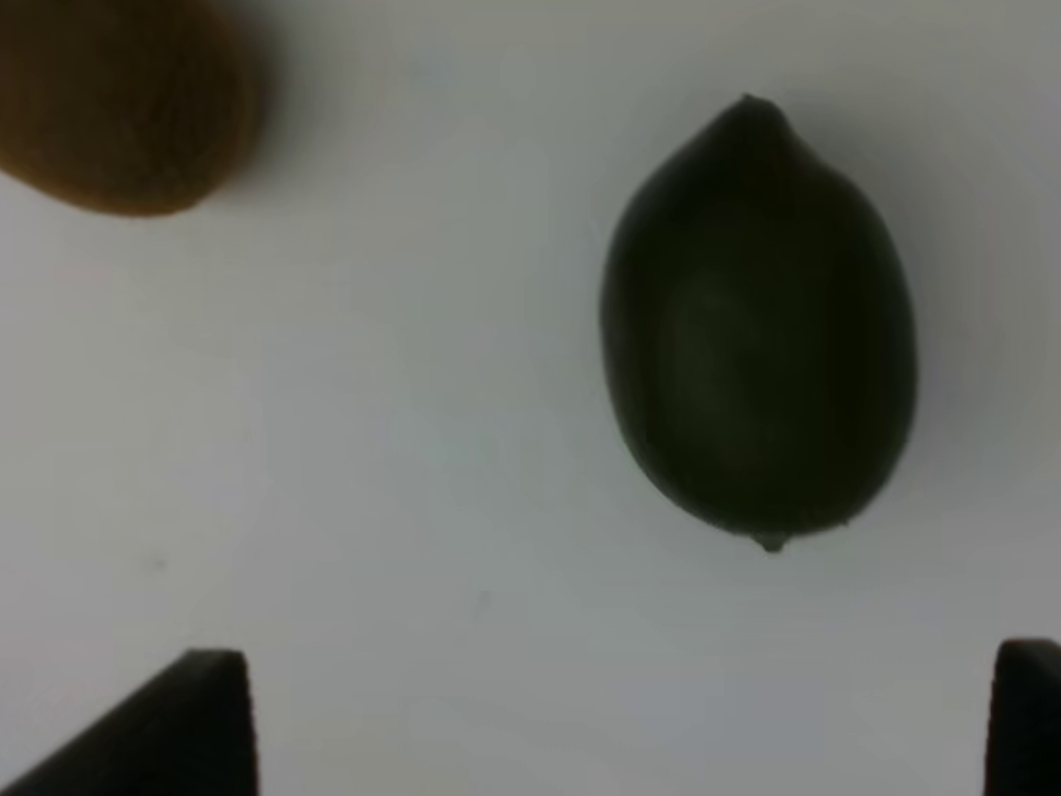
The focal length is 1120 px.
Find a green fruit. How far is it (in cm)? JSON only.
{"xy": [758, 323], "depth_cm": 19.8}
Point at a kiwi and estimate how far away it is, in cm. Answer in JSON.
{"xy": [115, 89], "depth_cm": 21.7}
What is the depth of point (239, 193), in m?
0.261
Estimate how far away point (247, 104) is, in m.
0.228
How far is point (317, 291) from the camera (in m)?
0.264
